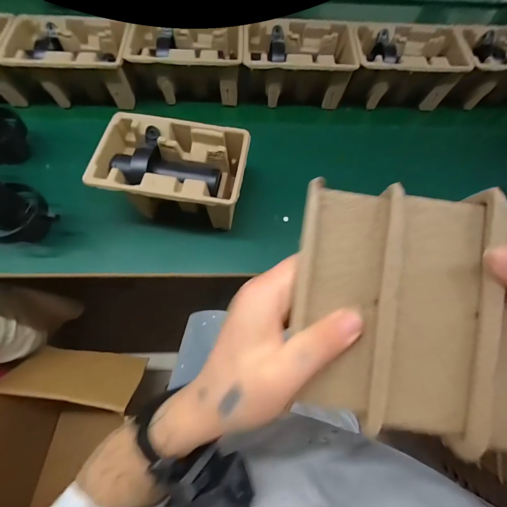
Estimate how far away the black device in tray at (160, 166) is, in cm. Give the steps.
Edge pixels: (109, 165), (221, 177)
Real size ≈ 18.3 cm
Size in the image = √((221 - 109)² + (177 - 165)²) = 113 px
Focal length ≈ 280 px
Distance from the camera = focal length × real size / size in the image = 280 × 18.3 / 113 = 45.3 cm
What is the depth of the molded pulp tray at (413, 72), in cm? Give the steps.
Edge pixels: (360, 66), (473, 66)
Real size ≈ 24.3 cm
Size in the image = 473 - 360 = 113 px
Distance from the camera = focal length × real size / size in the image = 280 × 24.3 / 113 = 60.2 cm
